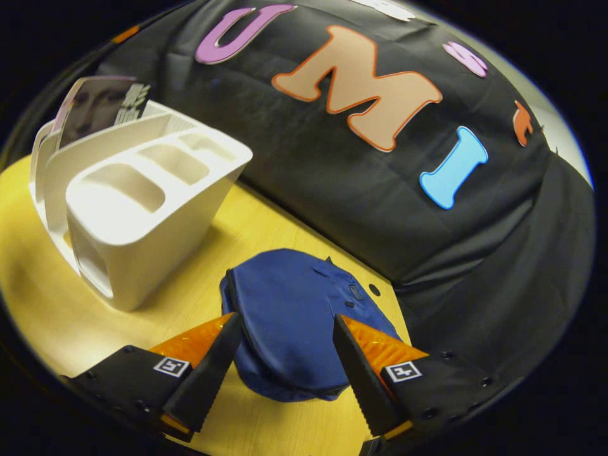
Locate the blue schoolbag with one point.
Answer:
[294, 323]

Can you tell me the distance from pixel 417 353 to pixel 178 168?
285 millimetres

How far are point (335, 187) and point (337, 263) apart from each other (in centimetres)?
24.6

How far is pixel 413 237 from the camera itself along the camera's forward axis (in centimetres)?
59.7

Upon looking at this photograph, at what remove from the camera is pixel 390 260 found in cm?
66.4

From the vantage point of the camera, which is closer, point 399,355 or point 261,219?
point 399,355

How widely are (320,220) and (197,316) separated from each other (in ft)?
1.55

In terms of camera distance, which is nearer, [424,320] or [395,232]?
[395,232]

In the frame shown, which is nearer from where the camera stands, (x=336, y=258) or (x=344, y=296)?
(x=344, y=296)

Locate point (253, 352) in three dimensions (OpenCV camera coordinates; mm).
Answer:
(-52, 151, 173)

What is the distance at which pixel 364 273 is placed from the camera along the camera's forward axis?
2.089 ft

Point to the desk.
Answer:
(47, 304)

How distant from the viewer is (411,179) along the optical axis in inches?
19.87

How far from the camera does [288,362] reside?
17.5 centimetres

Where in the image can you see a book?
(100, 111)

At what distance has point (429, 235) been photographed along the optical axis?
1.921ft

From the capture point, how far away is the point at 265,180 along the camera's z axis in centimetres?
56.1

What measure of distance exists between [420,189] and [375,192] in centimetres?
14.5

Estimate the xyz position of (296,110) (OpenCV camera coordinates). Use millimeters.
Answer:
(-14, -334, 427)

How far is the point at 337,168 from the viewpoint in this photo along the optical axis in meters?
0.52
